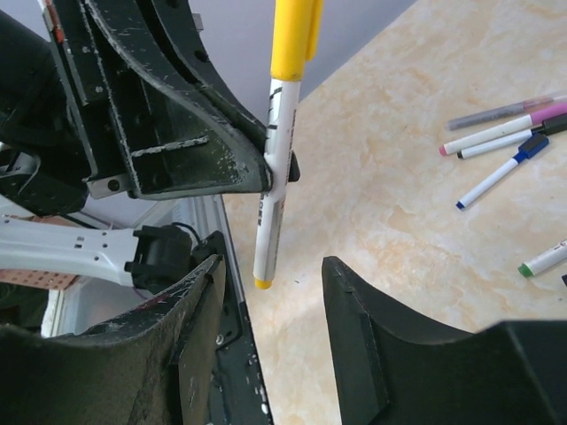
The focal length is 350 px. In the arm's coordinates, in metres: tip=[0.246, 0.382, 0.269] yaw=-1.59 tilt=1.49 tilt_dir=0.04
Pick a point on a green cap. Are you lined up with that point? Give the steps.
Green cap: pixel (524, 270)
Where the gripper would land if lowered vertically: (434, 363)
Offset right in the image ≈ 0.097 m
Offset up in the image ≈ 0.064 m
Image right, in the arm's axes = (cos(yaw), sin(yaw)) = (cos(-1.59), sin(-1.59)) = (-0.019, -1.000)
Image up, in the arm's axes = (-sin(yaw), cos(yaw)) = (1.000, -0.019)
Move = offset right * image right + offset up * image up = 0.097 * (-0.019, -1.000) + 0.064 * (1.000, -0.019) = (0.062, -0.098) m
Target = tip + move = (0.246, 0.382) + (0.062, -0.098) = (0.308, 0.284) m
Distance to move = sqrt(0.062^2 + (-0.098)^2) = 0.116 m
Lined up (within 0.02 m)? 0.116 >= 0.02, so no
